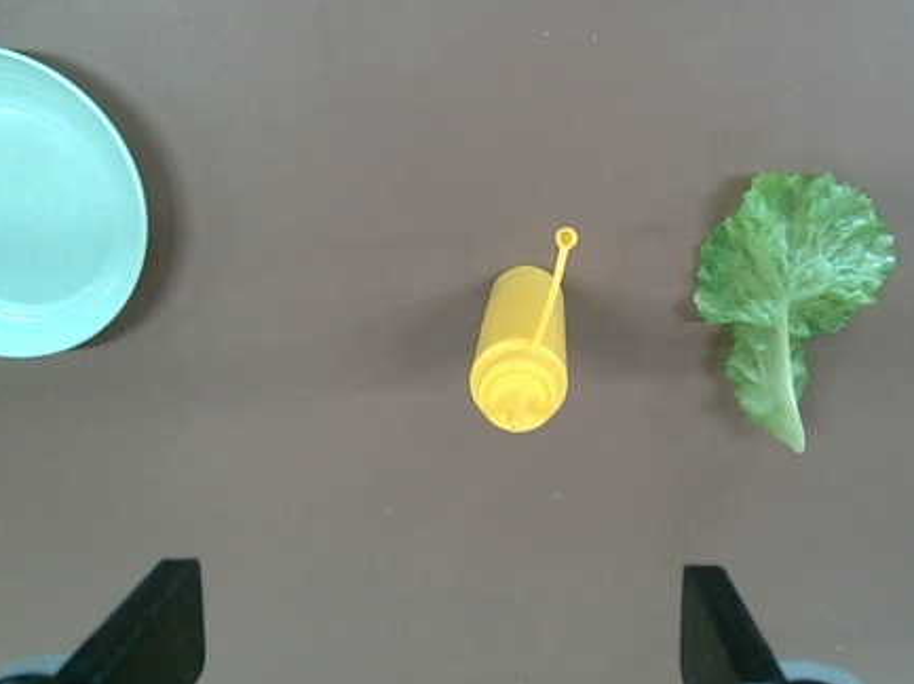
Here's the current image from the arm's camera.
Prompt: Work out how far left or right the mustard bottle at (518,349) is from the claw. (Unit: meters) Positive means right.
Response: +0.020

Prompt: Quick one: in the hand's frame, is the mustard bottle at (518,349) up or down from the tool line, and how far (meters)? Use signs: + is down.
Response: -0.003

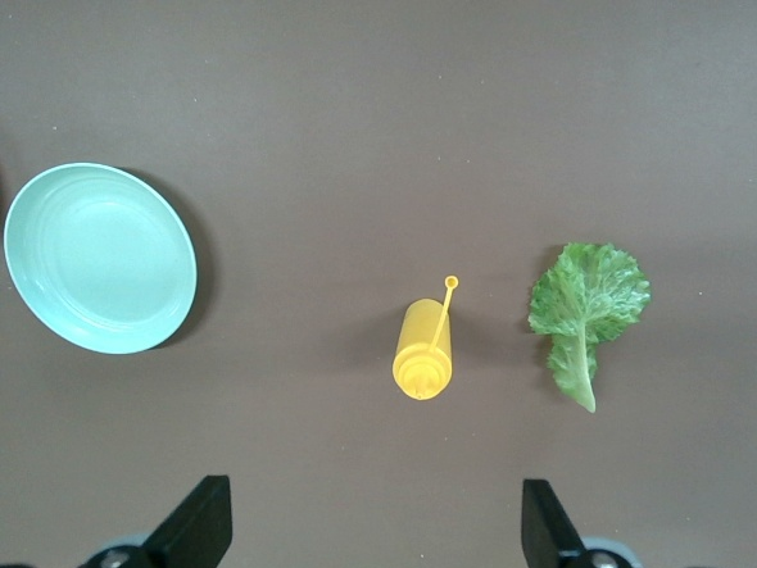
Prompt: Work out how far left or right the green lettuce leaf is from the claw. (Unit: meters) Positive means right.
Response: +0.187

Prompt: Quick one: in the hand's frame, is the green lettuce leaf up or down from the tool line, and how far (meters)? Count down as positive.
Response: -0.020

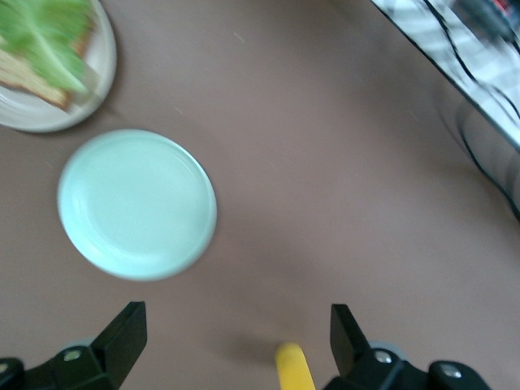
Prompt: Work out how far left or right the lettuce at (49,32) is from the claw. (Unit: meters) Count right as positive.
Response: -0.228

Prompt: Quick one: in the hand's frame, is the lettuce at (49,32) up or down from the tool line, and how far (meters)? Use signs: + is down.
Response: -0.222

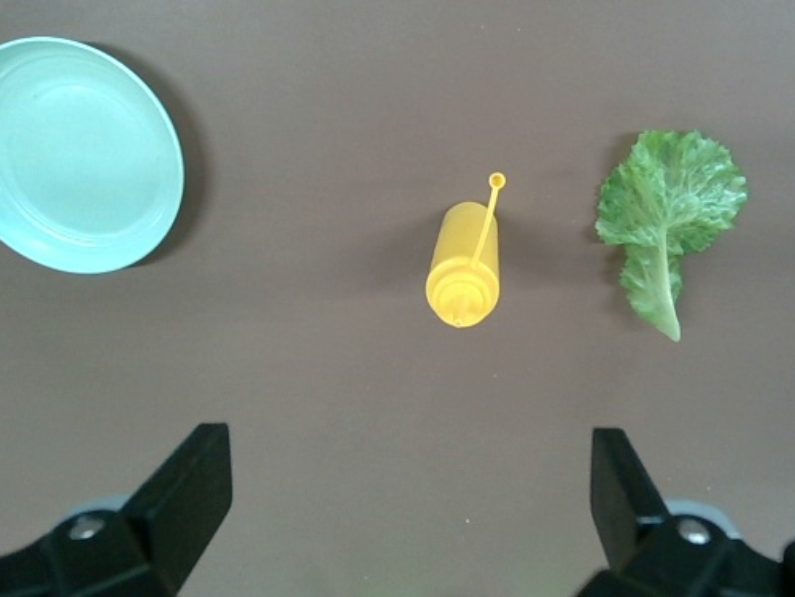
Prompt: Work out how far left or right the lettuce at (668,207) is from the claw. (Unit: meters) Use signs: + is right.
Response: +0.186

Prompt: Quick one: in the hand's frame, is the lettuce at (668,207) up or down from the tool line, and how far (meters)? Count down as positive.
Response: -0.028

